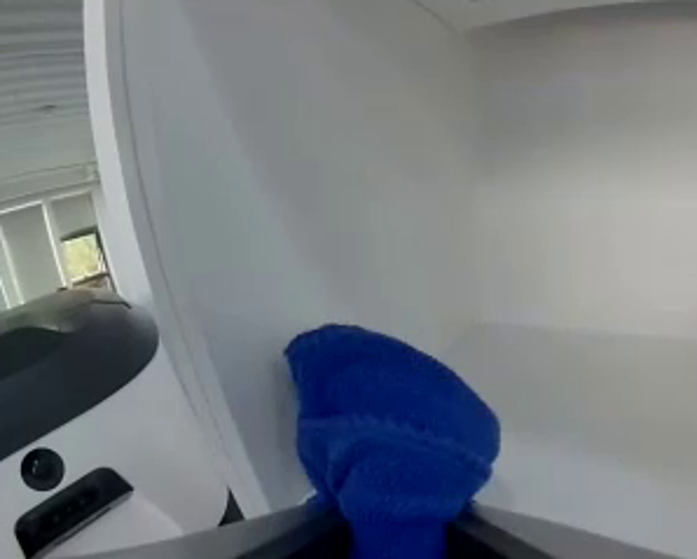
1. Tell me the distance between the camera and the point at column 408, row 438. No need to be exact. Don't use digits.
Eighty millimetres.
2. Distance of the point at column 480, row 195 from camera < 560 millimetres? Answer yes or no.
Yes.
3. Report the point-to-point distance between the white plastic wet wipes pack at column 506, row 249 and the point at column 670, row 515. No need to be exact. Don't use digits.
Not visible.
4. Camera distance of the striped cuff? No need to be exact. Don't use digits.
No striped cuff visible.
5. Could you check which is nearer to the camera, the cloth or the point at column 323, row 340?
The cloth.
